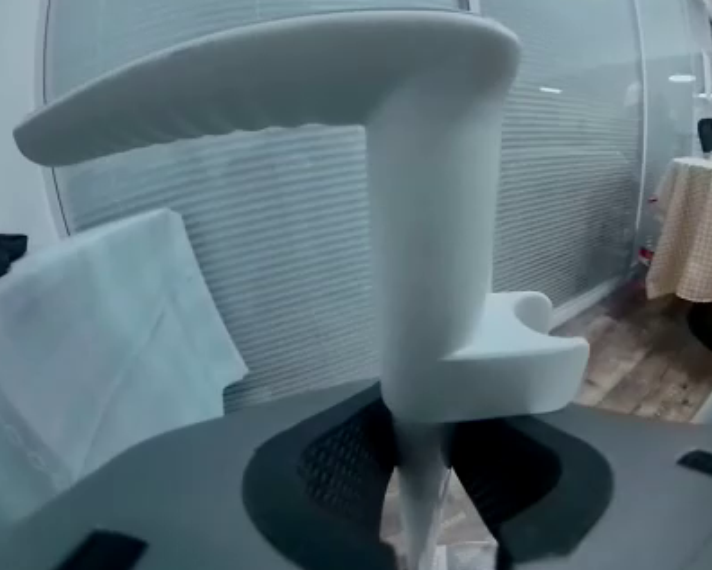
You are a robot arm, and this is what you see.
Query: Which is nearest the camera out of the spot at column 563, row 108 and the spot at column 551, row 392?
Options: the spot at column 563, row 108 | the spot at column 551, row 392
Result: the spot at column 551, row 392
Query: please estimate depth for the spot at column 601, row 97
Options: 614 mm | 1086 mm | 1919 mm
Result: 614 mm
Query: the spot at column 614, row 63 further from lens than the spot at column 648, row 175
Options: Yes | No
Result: No
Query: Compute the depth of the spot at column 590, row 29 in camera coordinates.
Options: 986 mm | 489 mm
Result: 489 mm
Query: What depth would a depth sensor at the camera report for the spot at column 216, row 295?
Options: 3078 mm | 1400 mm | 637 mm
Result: 637 mm
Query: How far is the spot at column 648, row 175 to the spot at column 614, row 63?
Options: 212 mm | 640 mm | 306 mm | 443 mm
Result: 640 mm
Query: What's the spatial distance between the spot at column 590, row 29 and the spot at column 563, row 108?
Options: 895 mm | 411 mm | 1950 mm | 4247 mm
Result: 411 mm
